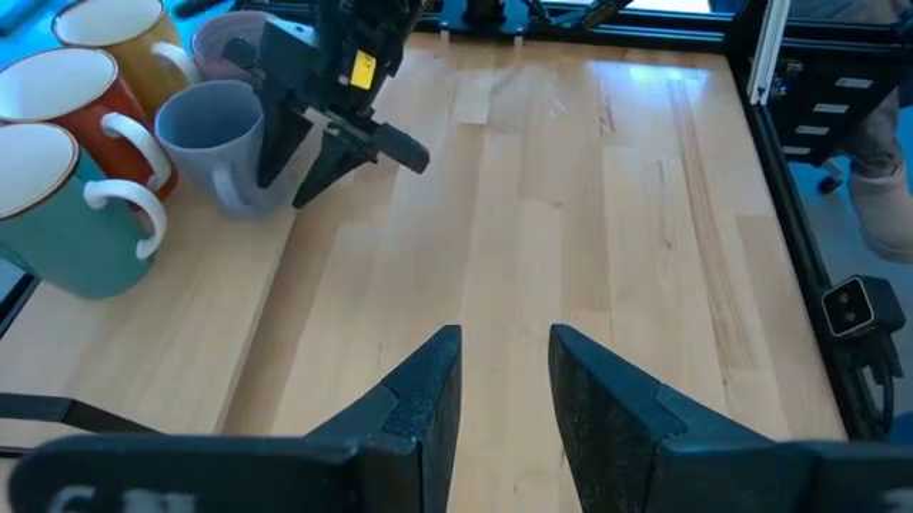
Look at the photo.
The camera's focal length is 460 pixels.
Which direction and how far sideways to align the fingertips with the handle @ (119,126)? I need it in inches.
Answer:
11.1 inches left, roughly.
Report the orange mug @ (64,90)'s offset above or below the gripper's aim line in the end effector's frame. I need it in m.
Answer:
Move the gripper 0.059 metres up.
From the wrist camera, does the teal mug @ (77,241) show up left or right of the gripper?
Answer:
Left!
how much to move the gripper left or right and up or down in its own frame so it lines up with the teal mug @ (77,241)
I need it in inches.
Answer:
Shift 11.4 inches left and 1.8 inches down.
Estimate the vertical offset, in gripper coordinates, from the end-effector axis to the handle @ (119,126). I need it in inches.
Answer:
Move the gripper 1.3 inches up.
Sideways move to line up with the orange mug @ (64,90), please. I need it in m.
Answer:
Maybe 0.325 metres left.
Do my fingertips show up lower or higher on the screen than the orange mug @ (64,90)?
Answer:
In the camera image, the fingertips appear lower than the orange mug @ (64,90).
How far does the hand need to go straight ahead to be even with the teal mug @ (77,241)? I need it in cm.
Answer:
About 22.0 centimetres along the axis.
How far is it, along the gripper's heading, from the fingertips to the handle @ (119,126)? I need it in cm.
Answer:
28.0 centimetres in the pointing direction.
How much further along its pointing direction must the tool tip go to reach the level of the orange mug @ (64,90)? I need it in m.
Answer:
Estimated 0.289 metres.
